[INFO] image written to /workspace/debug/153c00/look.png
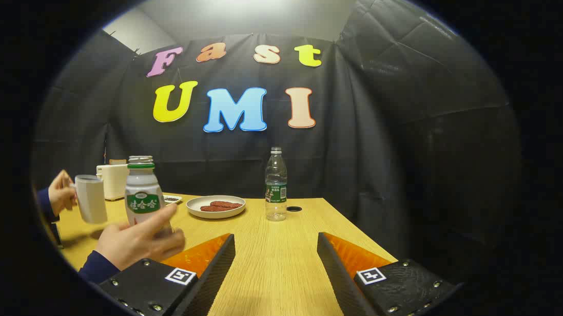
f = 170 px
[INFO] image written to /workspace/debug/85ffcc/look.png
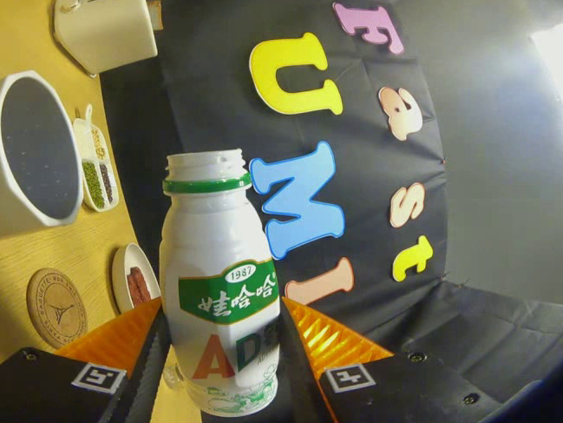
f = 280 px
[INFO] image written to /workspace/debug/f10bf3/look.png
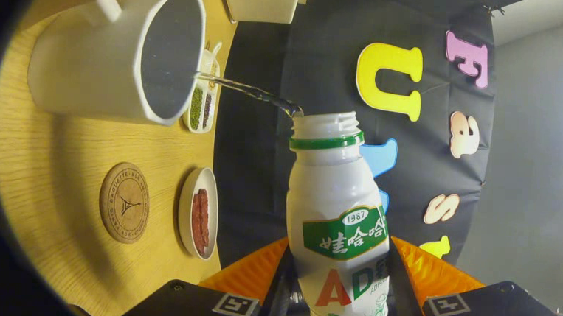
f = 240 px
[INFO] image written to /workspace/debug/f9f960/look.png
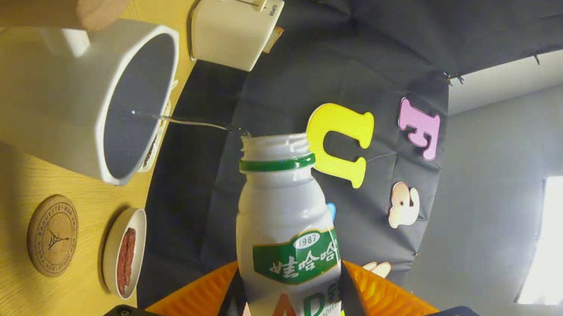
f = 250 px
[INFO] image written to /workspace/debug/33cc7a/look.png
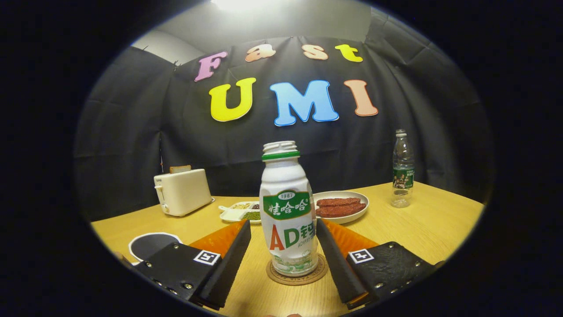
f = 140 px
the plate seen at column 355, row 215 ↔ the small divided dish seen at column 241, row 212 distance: 32 centimetres
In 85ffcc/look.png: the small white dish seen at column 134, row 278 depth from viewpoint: 41 centimetres
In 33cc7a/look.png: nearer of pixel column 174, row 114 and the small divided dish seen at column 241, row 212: the small divided dish seen at column 241, row 212
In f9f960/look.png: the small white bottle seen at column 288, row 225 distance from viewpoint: 10 centimetres
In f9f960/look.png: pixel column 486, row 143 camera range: 170 centimetres
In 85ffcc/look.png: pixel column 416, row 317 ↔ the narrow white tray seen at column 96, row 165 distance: 127 centimetres
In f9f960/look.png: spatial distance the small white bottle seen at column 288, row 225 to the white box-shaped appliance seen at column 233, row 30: 48 centimetres
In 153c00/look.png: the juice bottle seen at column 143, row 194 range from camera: 14 centimetres
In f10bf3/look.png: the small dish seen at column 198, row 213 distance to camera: 41 centimetres
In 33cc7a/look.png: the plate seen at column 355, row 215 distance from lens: 27 centimetres
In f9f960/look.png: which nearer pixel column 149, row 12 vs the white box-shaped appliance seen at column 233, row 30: pixel column 149, row 12
